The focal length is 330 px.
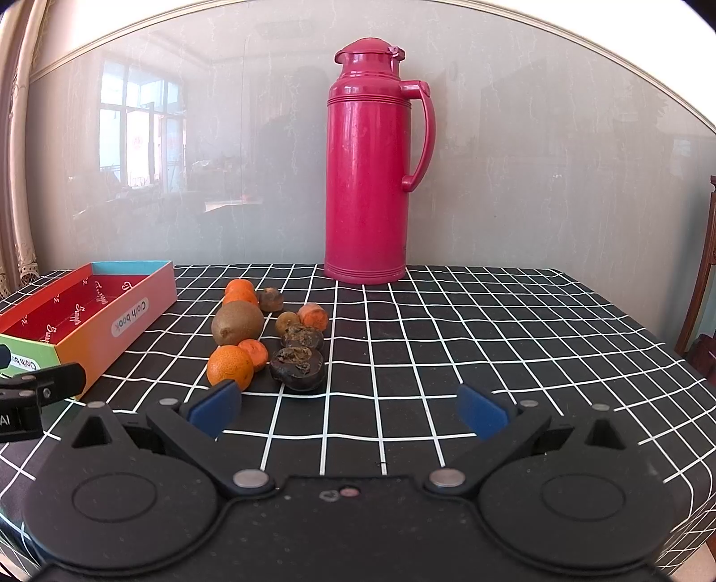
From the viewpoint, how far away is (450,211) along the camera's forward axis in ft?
1.914

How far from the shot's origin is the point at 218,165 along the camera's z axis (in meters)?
0.549

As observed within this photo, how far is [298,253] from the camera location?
615 mm

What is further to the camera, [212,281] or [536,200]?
[536,200]

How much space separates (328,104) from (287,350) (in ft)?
1.246

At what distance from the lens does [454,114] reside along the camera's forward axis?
0.514m

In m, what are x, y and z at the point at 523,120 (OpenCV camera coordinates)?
(0.331, -0.353, 0.510)

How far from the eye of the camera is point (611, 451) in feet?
0.173

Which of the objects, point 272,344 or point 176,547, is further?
point 272,344

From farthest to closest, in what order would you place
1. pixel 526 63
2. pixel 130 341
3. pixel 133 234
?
1. pixel 133 234
2. pixel 526 63
3. pixel 130 341

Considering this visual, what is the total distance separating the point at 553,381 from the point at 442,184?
0.414m

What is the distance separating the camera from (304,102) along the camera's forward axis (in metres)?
0.509

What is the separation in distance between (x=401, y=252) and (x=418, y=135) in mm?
217

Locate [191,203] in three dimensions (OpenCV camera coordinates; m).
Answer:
(-0.311, -0.195, 0.574)

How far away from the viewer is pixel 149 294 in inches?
13.76

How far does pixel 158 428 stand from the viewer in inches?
2.73

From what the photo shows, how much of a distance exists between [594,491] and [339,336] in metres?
0.315

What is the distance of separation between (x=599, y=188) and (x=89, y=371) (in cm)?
90.9

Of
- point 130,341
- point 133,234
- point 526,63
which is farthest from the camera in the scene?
point 133,234

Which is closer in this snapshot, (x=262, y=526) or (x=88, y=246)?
(x=262, y=526)

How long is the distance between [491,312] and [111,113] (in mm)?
820

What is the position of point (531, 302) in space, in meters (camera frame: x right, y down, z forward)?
(0.269, -0.001, 0.448)

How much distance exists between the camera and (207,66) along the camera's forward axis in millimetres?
470
